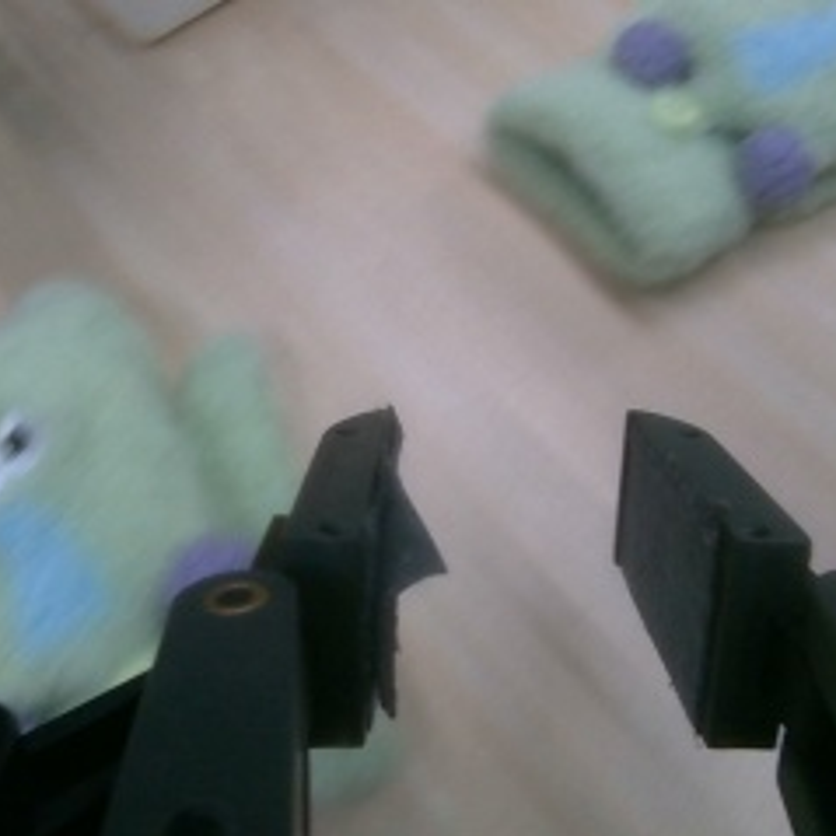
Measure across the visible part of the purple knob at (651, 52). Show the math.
Actual size: about 1.7 cm
Opposite edges: (613, 52), (690, 52)
Size in the image = 690 - 613 = 77 px
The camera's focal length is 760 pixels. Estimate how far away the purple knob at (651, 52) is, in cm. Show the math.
Distance from the camera = focal length * actual size / size in the image = 760 * 1.7 / 77 = 16.8 cm
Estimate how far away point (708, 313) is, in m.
0.164
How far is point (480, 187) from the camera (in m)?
0.182
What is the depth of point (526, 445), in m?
0.154
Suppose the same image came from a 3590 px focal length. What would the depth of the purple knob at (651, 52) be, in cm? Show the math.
Distance from the camera = focal length * actual size / size in the image = 3590 * 1.7 / 77 = 79.3 cm
